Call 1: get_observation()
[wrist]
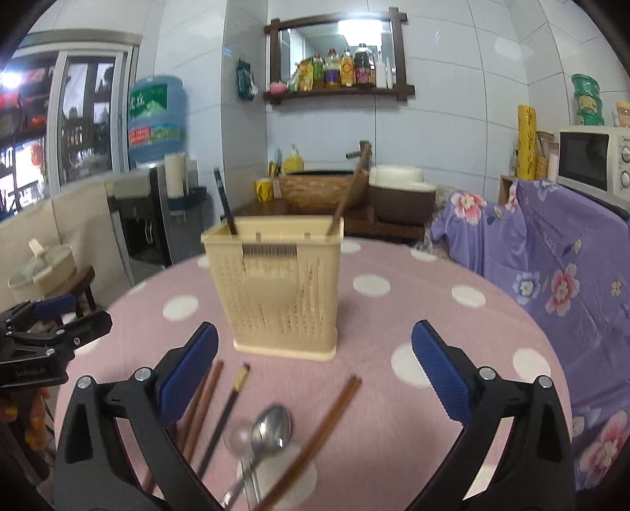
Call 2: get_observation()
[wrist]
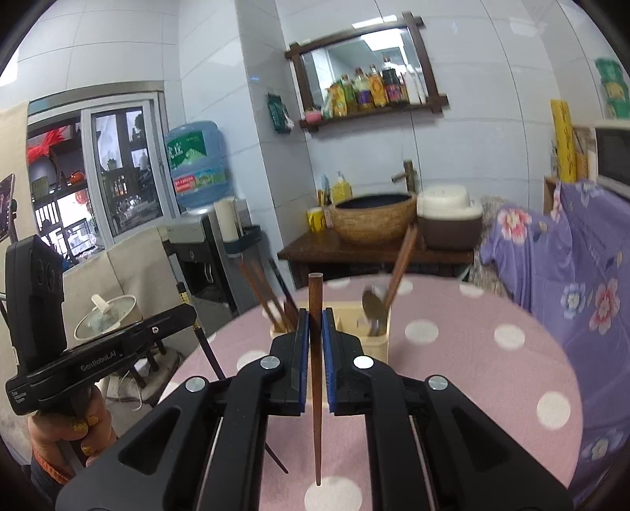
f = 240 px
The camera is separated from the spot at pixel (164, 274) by 104.6 cm.
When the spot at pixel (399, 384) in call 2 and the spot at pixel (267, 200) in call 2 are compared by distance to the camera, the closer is the spot at pixel (399, 384) in call 2.
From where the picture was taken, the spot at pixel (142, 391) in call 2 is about 49.7 cm away.
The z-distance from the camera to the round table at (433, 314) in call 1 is 33.9 cm.
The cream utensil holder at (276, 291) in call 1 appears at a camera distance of 23.9 cm.
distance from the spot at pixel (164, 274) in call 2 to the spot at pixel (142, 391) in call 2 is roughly 67.5 cm
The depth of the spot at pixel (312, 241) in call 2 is 110.6 cm.
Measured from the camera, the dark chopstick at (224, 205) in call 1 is 27.7 cm away.
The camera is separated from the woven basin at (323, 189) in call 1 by 83.0 cm.
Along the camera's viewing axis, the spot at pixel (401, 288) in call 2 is 59.3 cm out.
